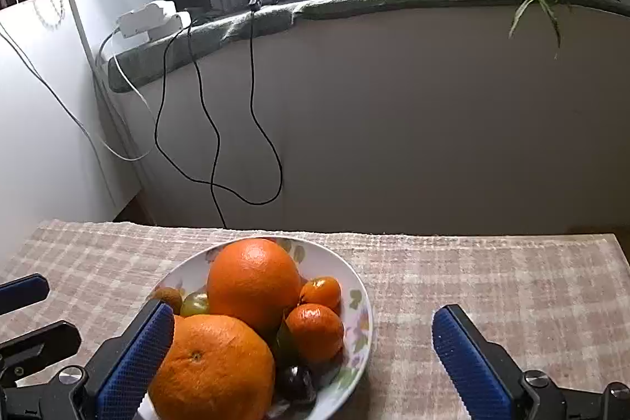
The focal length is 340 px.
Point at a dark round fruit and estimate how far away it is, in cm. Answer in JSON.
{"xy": [293, 383], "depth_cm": 17.1}
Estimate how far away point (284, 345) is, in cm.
18.4
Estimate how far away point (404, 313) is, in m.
0.235
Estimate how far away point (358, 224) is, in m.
0.673
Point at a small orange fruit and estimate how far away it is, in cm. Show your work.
Position in the image: (315, 327)
Edge pixels: (292, 341), (341, 321)
Size in pixels = √((341 - 292)² + (341 - 321)²) = 53 px
Real size ≈ 3.0 cm
Distance from the camera = focal length · real size / size in pixels = 340 · 3.0 / 53 = 19.2 cm
